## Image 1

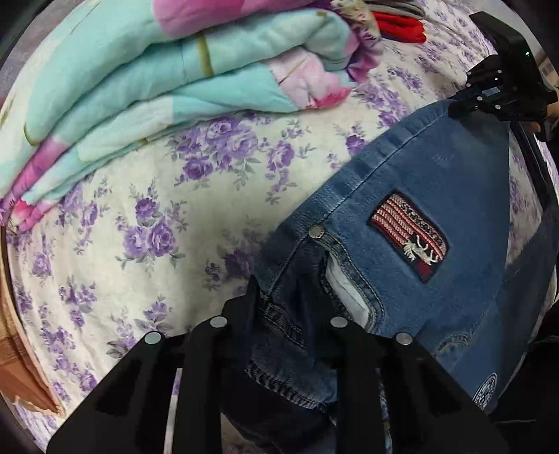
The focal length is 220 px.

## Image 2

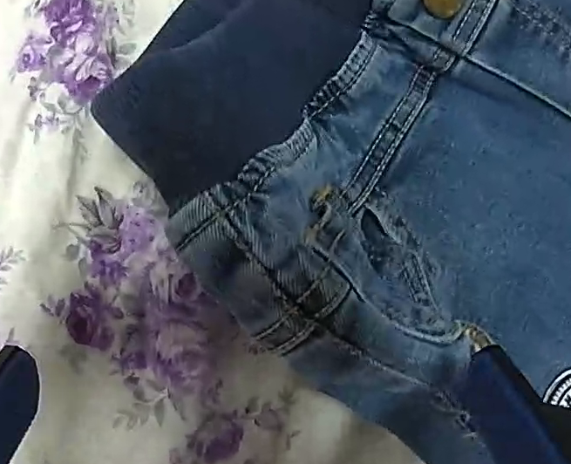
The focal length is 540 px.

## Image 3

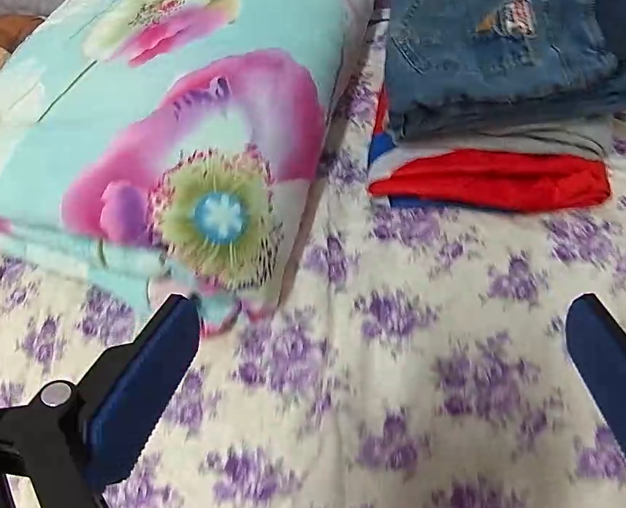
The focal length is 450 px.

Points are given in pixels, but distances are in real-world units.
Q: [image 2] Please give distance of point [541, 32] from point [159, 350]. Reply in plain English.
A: About 7.4 inches, straight-line.
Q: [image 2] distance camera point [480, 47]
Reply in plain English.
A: Maybe 7.4 inches.
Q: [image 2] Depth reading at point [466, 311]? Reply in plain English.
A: It's about 7.3 inches away.
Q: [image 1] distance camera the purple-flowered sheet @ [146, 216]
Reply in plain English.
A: Roughly 4.9 inches.
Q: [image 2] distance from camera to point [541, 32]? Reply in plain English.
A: I'd estimate 7.4 inches.
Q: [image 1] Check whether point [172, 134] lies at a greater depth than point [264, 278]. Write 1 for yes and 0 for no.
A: 1
